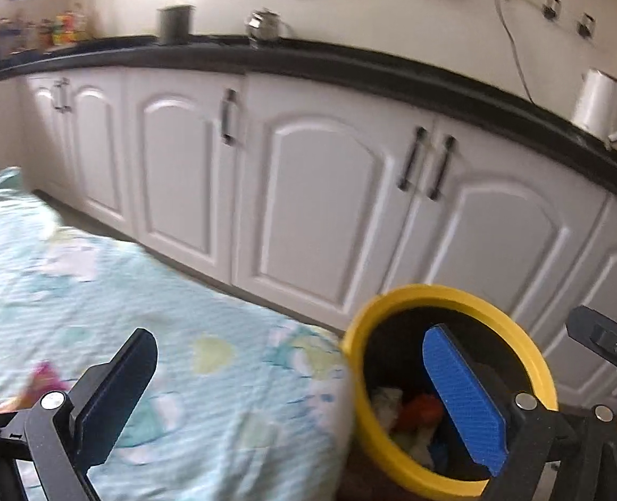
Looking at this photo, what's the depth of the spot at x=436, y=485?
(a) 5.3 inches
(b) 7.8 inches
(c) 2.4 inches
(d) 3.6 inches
(b)
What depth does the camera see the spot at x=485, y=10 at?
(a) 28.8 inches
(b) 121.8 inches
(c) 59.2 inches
(a)
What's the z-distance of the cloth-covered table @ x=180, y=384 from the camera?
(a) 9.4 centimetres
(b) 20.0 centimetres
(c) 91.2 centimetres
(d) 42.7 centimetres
(b)
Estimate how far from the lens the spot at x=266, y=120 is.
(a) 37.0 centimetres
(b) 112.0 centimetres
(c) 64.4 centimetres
(c)
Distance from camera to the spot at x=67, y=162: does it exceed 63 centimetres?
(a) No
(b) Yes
(b)
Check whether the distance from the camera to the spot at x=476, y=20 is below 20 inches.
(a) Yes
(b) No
(b)
